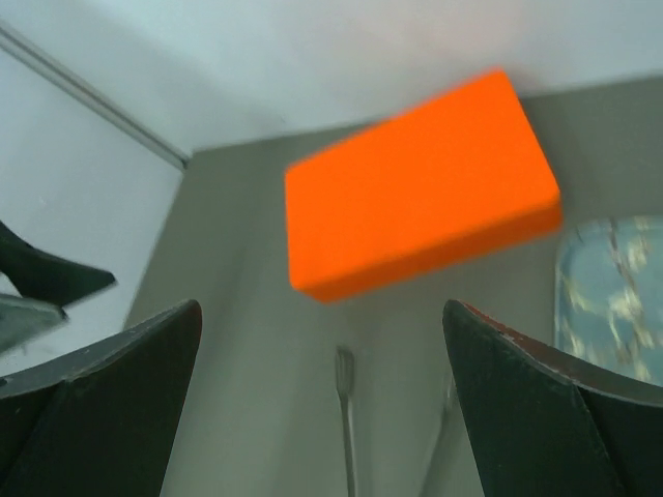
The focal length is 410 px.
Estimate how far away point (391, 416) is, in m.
0.454
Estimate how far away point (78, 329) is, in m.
0.785
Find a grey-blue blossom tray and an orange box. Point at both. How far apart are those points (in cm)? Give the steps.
Grey-blue blossom tray: pixel (608, 280), depth ≈ 39.5 cm
Orange box: pixel (445, 183), depth ≈ 45.5 cm
Difference across the image ≈ 17.8 cm
Depth difference = 45.5 - 39.5 = 6.0 cm
Distance = sqrt(difference across the image^2 + depth difference^2) = sqrt(17.8^2 + 6.0^2) = 18.8 cm
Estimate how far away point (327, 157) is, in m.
0.571
